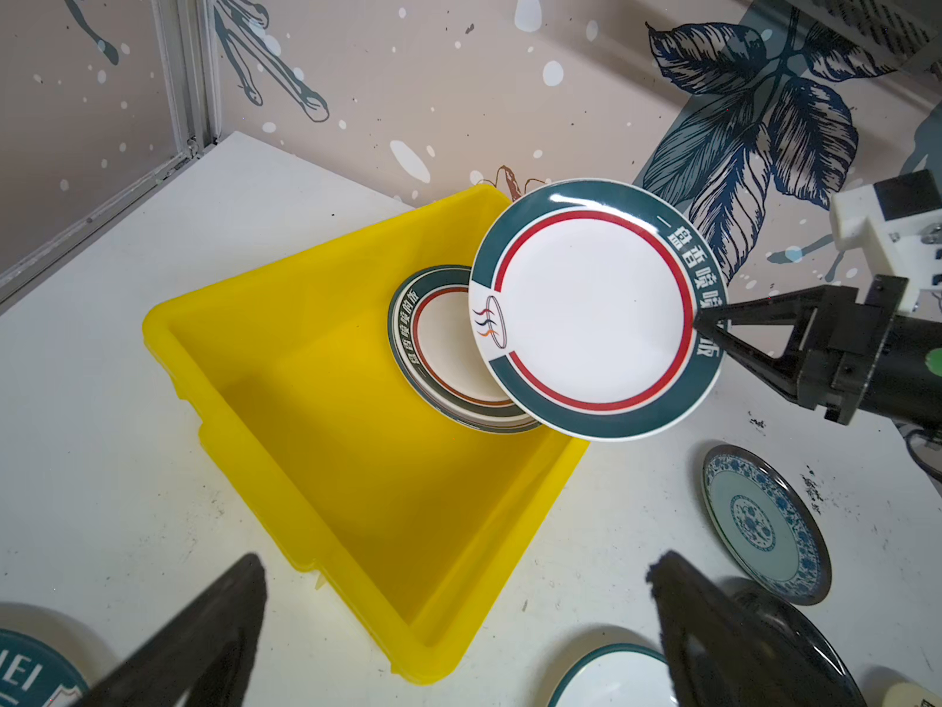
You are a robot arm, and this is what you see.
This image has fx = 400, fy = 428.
the lettered plate at (595,271) - width = 18.0 centimeters
less depth (the yellow rectangular plastic bin vs the green-rimmed plate at (430,334)) = the yellow rectangular plastic bin
Euclidean the yellow rectangular plastic bin at (402,502)–the lettered plate at (595,271) = 23.5 centimeters
